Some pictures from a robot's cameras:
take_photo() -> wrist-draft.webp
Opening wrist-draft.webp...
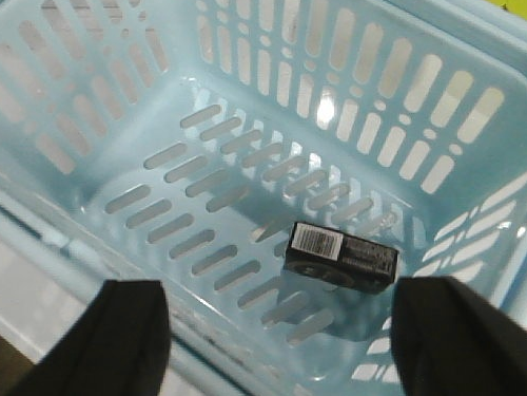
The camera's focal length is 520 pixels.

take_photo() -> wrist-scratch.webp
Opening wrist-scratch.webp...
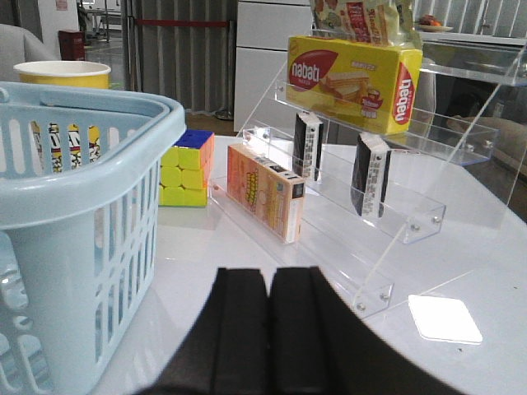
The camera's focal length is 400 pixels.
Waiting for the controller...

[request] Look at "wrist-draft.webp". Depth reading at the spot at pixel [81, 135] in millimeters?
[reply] 392 mm
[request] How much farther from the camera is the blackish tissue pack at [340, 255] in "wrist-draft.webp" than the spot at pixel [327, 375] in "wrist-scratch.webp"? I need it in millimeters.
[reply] 266 mm
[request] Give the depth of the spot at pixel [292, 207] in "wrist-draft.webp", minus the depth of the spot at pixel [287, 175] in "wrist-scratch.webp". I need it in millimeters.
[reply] -69 mm
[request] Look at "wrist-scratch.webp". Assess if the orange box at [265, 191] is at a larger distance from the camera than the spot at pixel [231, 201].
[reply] no
